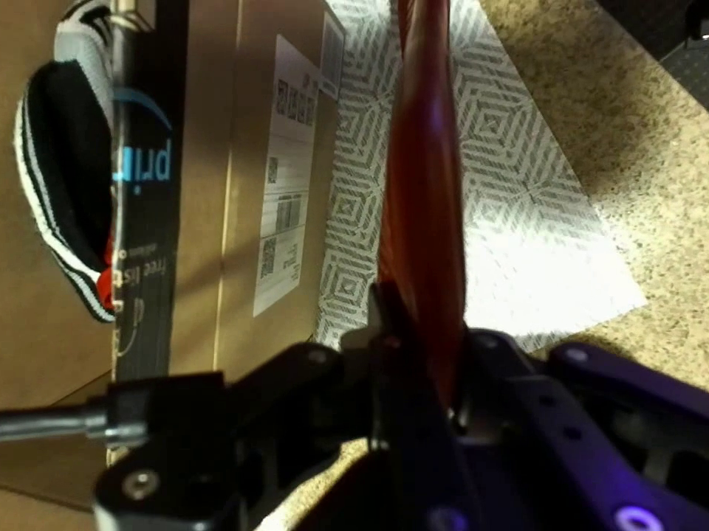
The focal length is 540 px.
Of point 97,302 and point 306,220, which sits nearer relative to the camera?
point 97,302

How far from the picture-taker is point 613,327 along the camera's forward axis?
455 millimetres

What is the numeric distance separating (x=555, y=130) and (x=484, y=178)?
0.207 ft

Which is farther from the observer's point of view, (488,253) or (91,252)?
(488,253)

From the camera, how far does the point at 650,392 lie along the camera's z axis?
11.2 cm

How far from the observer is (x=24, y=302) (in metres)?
0.348

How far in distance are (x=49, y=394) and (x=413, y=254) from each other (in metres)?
0.360

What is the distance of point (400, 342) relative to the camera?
5.14 inches

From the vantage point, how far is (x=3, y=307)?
0.330 meters

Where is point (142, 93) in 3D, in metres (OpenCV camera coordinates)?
(-0.066, -0.053, 0.163)

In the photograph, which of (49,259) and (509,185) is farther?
(509,185)

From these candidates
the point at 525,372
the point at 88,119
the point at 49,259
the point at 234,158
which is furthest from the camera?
the point at 49,259

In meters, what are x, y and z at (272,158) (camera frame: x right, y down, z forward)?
(-0.045, -0.059, 0.296)

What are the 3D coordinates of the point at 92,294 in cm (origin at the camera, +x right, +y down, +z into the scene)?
(-16.1, 1.8, 32.3)

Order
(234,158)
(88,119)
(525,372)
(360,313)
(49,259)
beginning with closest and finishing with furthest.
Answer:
(525,372) → (234,158) → (88,119) → (49,259) → (360,313)

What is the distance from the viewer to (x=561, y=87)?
0.431 meters

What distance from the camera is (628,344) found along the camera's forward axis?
45.4cm

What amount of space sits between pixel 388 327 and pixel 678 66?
436 millimetres

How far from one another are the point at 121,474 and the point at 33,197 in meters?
0.263

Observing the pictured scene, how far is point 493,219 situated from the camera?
454mm

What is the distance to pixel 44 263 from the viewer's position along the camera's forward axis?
362mm

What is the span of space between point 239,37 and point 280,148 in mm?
86

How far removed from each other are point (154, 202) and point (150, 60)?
1.78 inches
